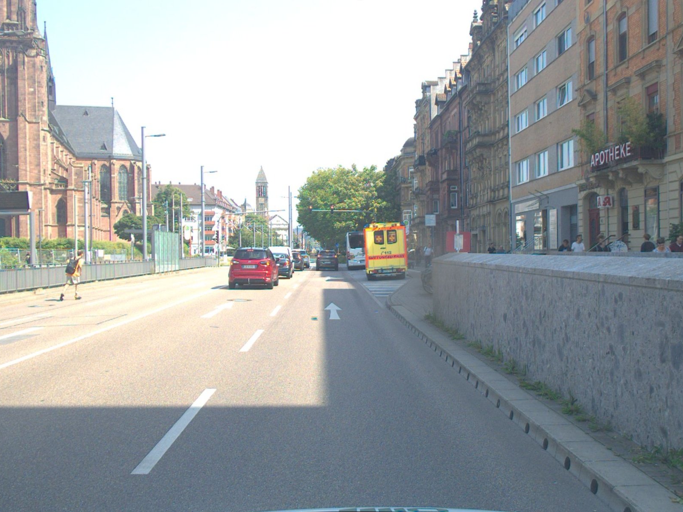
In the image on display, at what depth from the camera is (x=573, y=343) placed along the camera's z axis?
6.48 m

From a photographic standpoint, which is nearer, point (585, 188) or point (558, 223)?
point (585, 188)

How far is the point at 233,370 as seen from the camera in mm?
9193

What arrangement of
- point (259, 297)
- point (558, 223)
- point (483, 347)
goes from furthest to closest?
point (558, 223) > point (259, 297) > point (483, 347)

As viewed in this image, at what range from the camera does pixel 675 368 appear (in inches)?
181

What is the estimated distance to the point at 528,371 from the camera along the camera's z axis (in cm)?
794

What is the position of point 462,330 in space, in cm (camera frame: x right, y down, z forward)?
(208, 122, 1177)

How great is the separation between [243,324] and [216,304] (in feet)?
17.5

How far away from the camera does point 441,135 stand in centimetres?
7722

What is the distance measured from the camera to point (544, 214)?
4236 centimetres

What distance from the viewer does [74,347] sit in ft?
36.3

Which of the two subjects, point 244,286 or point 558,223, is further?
point 558,223

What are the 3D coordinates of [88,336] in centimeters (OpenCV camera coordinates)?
(-457, 138, 1253)

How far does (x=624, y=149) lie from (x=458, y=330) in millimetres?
19287

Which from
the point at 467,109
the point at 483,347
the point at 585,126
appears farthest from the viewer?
the point at 467,109

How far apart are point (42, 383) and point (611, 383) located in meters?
6.30

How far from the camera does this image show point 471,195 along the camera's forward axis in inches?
2448

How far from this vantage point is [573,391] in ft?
21.0

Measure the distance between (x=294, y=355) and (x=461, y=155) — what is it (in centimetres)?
5776

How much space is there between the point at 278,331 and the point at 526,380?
22.5 feet

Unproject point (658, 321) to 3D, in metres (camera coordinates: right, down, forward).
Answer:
(2.24, 0.44, 4.81)

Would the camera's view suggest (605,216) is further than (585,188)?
No

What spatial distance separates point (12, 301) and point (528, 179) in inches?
1302
